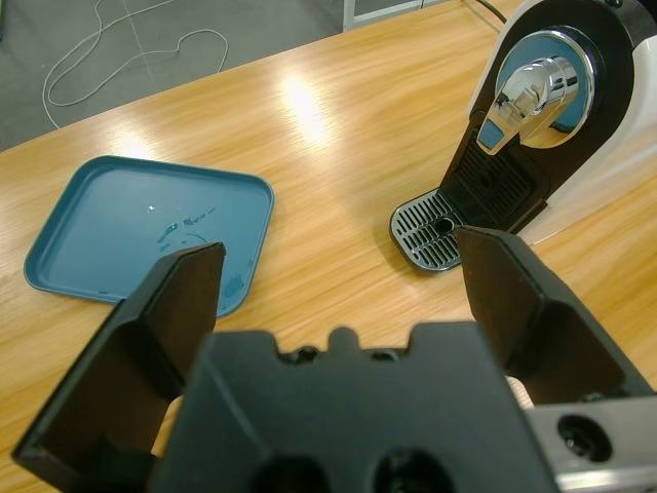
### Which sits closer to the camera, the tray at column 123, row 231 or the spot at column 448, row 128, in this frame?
tray at column 123, row 231

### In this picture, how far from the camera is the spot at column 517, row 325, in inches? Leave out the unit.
3.2

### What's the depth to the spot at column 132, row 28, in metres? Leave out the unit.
1.664

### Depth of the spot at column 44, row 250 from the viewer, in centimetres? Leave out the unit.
32.2

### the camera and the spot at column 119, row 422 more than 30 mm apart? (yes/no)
Yes

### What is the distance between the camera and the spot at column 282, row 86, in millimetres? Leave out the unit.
423

